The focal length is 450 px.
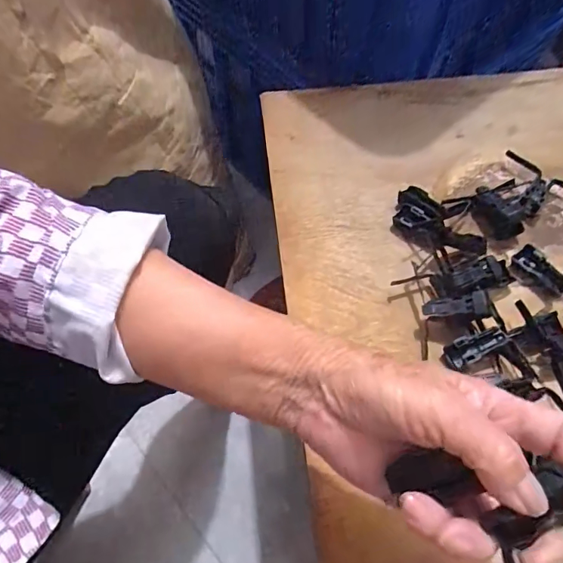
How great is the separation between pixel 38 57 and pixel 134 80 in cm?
10.9

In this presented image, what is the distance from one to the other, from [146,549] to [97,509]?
9.2 cm

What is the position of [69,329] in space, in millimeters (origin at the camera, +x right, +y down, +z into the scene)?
(-113, 26, 237)

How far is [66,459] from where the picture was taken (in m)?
0.412

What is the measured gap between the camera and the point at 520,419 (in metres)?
0.211

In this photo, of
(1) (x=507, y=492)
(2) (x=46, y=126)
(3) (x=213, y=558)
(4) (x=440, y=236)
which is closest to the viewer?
(1) (x=507, y=492)

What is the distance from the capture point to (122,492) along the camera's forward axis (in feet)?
2.111

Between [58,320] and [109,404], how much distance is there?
0.204 m

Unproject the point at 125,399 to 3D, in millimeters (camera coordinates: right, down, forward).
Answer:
(-146, 110, 417)

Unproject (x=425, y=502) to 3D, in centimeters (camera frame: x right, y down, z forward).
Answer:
(6.5, 10.0, 20.1)

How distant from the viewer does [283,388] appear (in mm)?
230

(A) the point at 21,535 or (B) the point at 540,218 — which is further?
(B) the point at 540,218

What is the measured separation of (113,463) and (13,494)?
0.369m

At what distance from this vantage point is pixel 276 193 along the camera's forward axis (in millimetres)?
426

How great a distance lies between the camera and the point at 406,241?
15.73 inches

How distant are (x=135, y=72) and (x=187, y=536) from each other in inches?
23.71

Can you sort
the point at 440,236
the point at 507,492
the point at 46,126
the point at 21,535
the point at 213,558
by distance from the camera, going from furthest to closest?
1. the point at 213,558
2. the point at 46,126
3. the point at 440,236
4. the point at 21,535
5. the point at 507,492

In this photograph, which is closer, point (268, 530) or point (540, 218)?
point (540, 218)

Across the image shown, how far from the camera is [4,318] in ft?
0.820

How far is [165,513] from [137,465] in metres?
0.081

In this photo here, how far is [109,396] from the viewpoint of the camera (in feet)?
1.354

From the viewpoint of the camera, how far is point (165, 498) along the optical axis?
0.634m

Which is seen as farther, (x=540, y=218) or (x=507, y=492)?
(x=540, y=218)
